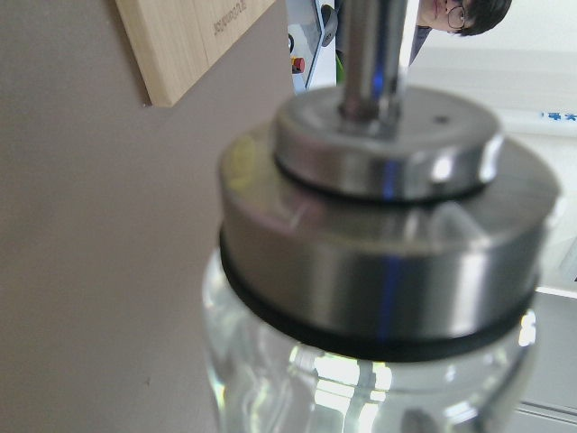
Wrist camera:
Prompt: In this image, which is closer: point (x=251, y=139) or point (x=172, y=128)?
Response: point (x=172, y=128)

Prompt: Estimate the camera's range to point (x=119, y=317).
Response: 12.0 inches

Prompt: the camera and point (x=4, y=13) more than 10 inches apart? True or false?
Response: false

